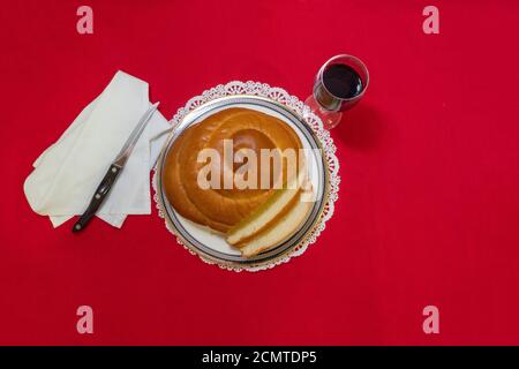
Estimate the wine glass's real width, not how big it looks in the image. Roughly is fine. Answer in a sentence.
The wine glass is roughly 76 millimeters across.
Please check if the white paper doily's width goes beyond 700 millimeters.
no
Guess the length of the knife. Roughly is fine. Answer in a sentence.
Tip to tip, the knife measures about 238 millimeters.
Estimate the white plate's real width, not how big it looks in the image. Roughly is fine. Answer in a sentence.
The true width of the white plate is 281 millimeters.
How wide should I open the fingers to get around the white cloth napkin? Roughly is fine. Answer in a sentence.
The white cloth napkin measures 172 millimeters across.
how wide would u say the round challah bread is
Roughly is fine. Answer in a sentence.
The round challah bread has a width of 205 millimeters.
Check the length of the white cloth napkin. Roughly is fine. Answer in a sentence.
Judging from the image, the white cloth napkin is about 257 millimeters long.
